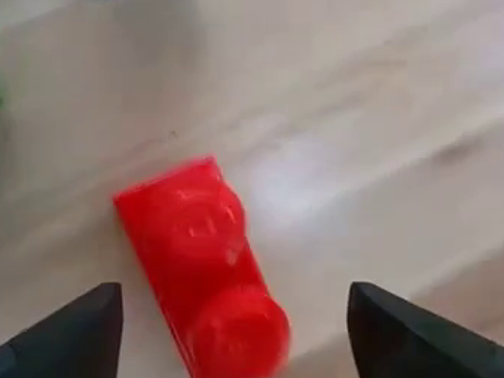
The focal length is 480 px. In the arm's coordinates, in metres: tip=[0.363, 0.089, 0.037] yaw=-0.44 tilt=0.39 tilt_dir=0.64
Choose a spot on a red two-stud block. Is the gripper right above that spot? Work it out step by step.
Red two-stud block: at (201, 273)
Going straight down, the gripper lands at: (232, 301)
Gap right in the picture: about -0.007 m
Gap up in the picture: about 0.006 m
Picture right, in the arm's axes = (cos(yaw), sin(yaw)) = (cos(-0.44), sin(-0.44)) = (0.905, -0.426)
Picture up, in the arm's axes = (-sin(yaw), cos(yaw)) = (0.426, 0.905)
Move = gap right * picture right + gap up * picture up = -0.007 * (0.905, -0.426) + 0.006 * (0.426, 0.905) = (-0.004, 0.008) m
Goal = tip + move = (0.363, 0.089) + (-0.004, 0.008) = (0.359, 0.097) m
Distance to move = sqrt((-0.004)^2 + 0.008^2) = 0.009 m
Lined up (within 0.02 m)? 0.009 < 0.02, so yes
